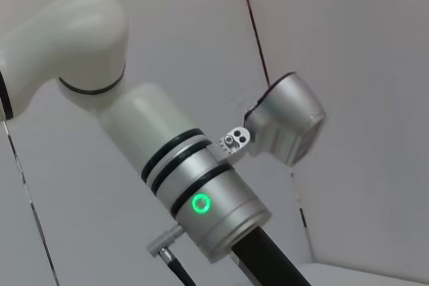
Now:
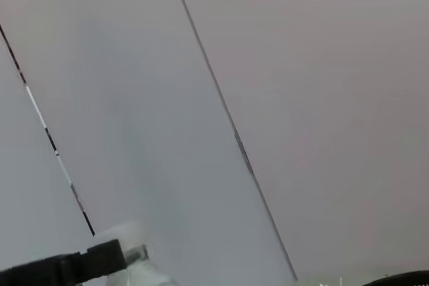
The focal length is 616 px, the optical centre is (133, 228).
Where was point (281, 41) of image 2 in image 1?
out of view
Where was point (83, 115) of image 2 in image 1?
[309, 52]
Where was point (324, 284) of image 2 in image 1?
out of view
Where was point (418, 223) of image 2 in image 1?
out of view
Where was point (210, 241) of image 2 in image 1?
out of view
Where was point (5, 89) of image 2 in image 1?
[229, 16]
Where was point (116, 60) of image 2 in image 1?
out of view
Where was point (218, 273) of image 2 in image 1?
out of view
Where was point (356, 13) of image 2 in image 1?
out of view
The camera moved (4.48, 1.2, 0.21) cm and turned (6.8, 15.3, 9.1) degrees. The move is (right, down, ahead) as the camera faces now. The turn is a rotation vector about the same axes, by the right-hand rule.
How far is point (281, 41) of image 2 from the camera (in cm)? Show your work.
Match in image 1: out of view, so can't triangulate
Depth by eye ≈ 57.3 cm
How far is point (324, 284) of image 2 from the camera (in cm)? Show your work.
Match in image 1: out of view, so can't triangulate
Depth by eye ≈ 59.8 cm
